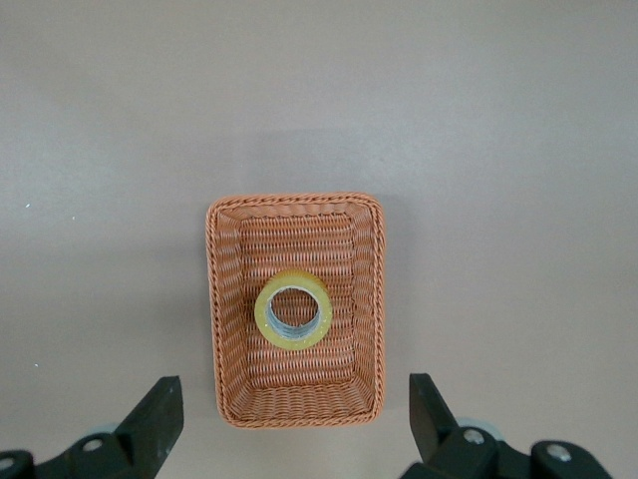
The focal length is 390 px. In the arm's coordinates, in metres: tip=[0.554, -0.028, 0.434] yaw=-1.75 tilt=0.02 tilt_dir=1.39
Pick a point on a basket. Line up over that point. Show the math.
Basket: pixel (326, 235)
Going straight down, the gripper lands at: (316, 248)
Gap right in the image ≈ 0.015 m
Gap up in the image ≈ 0.020 m
Image right, in the arm's axes = (cos(yaw), sin(yaw)) = (cos(-1.75), sin(-1.75)) = (-0.178, -0.984)
Image up, in the arm's axes = (-sin(yaw), cos(yaw)) = (0.984, -0.178)
Move = gap right * image right + gap up * image up = 0.015 * (-0.178, -0.984) + 0.020 * (0.984, -0.178) = (0.017, -0.018) m
Goal = tip + move = (0.554, -0.028) + (0.017, -0.018) = (0.571, -0.046) m
Distance to move = sqrt(0.017^2 + (-0.018)^2) = 0.025 m
Lined up before the move (within 0.02 m)? 0.025 >= 0.02, so no
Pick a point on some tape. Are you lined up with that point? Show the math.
Tape: pixel (286, 336)
Going straight down, the gripper lands at: (316, 248)
Gap right in the image ≈ -0.045 m
Gap up in the image ≈ -0.125 m
Image right, in the arm's axes = (cos(yaw), sin(yaw)) = (cos(-1.75), sin(-1.75)) = (-0.178, -0.984)
Image up, in the arm's axes = (-sin(yaw), cos(yaw)) = (0.984, -0.178)
Move = gap right * image right + gap up * image up = -0.045 * (-0.178, -0.984) + (-0.125) * (0.984, -0.178) = (-0.115, 0.067) m
Goal = tip + move = (0.554, -0.028) + (-0.115, 0.067) = (0.439, 0.039) m
Distance to move = sqrt((-0.115)^2 + 0.067^2) = 0.133 m
Lined up (within 0.02 m)? 0.133 >= 0.02, so no
